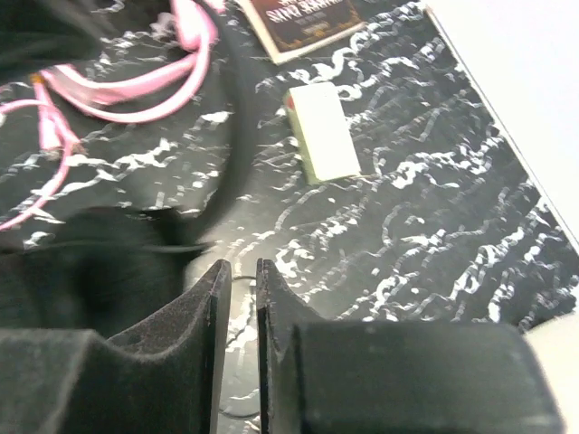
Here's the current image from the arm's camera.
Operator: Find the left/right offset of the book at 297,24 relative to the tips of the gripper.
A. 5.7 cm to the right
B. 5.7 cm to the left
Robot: A
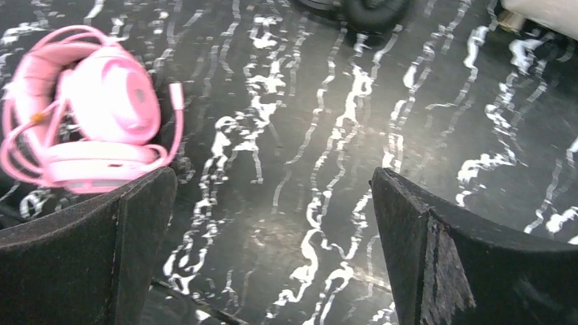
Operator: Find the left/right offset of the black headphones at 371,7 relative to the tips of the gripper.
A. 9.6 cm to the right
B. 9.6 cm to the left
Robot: A
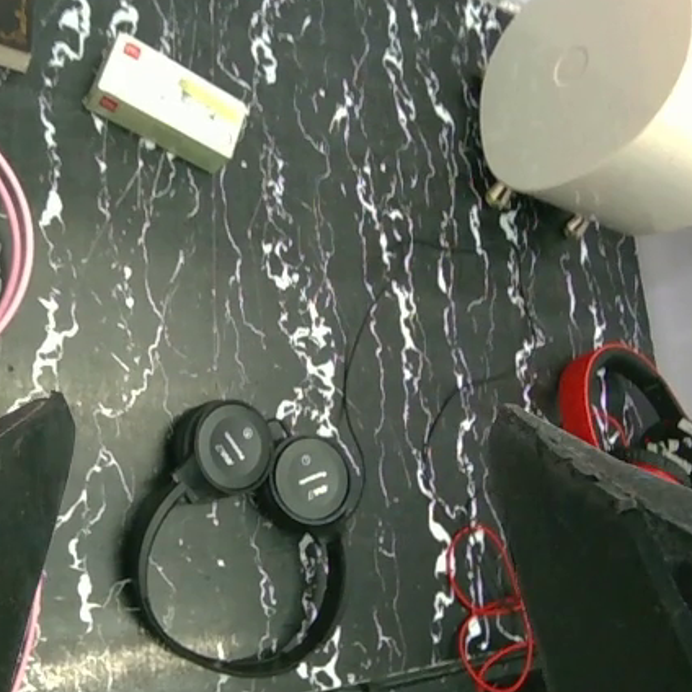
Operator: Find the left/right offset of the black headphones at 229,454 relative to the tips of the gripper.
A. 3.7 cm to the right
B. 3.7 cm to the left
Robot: B
